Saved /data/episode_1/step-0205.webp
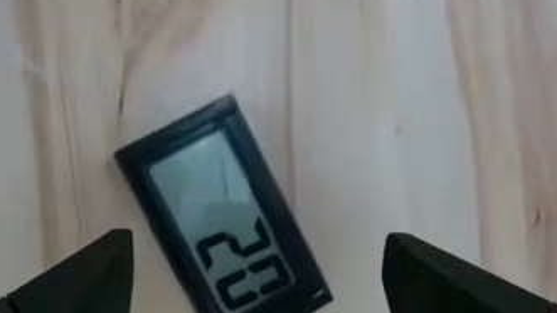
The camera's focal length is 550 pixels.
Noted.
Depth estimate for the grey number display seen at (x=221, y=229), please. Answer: Looking through the camera, the grey number display seen at (x=221, y=229) is about 14.6 centimetres away.
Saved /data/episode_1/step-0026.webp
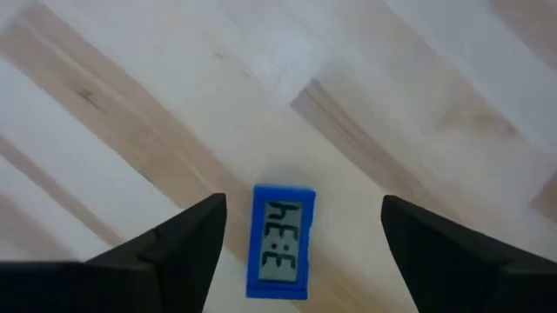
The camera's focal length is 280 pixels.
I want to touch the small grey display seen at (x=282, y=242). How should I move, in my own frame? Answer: Measured from the fingertips in the gripper frame, the small grey display seen at (x=282, y=242) lies 0.9 centimetres left, 4.6 centimetres down and 3.8 centimetres forward.
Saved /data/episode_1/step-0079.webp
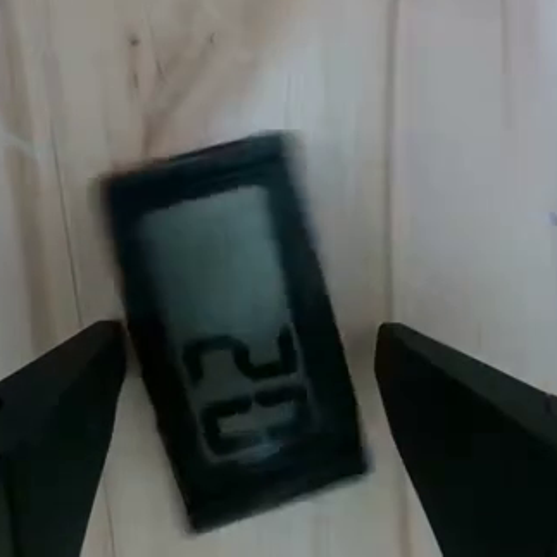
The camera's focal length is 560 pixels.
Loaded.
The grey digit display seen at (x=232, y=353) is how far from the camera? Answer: The distance between the camera and the grey digit display seen at (x=232, y=353) comes out to 9.6 centimetres.
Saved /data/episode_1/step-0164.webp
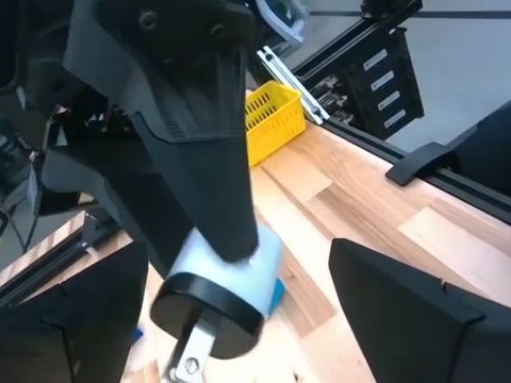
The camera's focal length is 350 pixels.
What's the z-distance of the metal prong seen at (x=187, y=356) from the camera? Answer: Measured from the camera, the metal prong seen at (x=187, y=356) is 8.3 centimetres away.
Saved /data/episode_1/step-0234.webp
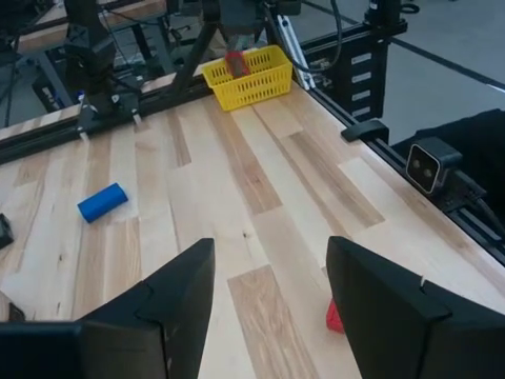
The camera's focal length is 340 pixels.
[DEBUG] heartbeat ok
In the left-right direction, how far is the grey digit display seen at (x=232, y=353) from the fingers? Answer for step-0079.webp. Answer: The left/right gap between the gripper fingers and the grey digit display seen at (x=232, y=353) measures 0.5 centimetres left.
